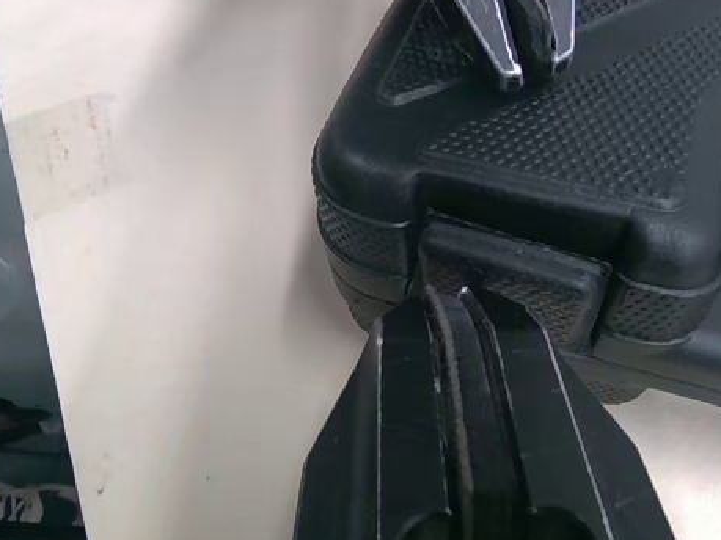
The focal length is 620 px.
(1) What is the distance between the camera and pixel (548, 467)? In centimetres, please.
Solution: Approximately 5.8 cm
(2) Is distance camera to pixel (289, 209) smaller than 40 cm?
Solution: Yes
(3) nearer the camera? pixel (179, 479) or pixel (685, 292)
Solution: Pixel (685, 292)
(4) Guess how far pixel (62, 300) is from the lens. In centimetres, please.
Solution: Approximately 16.0 cm
